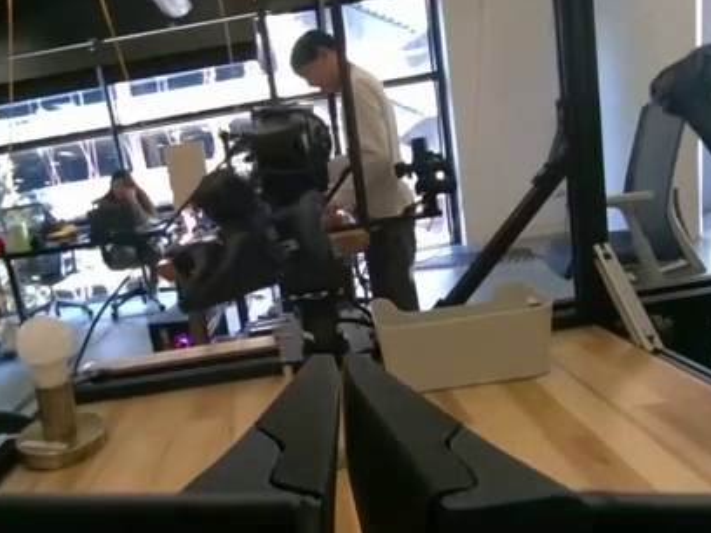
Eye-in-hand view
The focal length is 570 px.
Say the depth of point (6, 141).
About 402.0cm
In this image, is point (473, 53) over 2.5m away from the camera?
Yes
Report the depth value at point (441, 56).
About 390.0cm
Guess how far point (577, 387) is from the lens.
About 61.1cm
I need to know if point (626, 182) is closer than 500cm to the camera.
Yes
